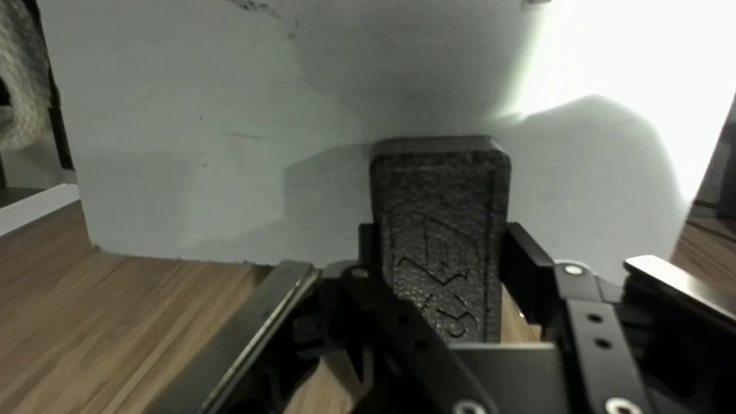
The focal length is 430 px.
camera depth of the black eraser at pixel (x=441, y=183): 15.3 centimetres
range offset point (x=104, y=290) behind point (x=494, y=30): 49.4 centimetres
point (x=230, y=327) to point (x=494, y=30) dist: 15.0 centimetres
